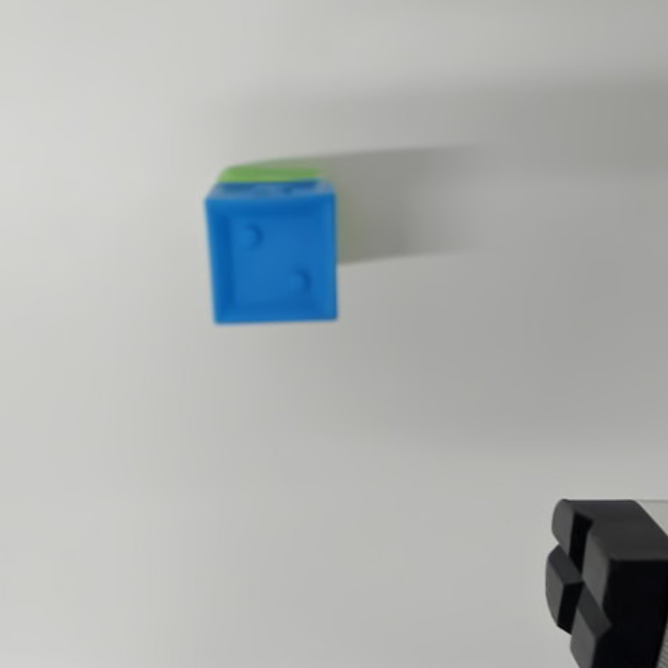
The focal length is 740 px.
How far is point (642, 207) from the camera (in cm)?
39.9
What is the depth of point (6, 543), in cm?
46.1
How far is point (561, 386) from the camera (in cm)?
42.8
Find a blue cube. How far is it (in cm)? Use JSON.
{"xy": [272, 230], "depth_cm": 30.4}
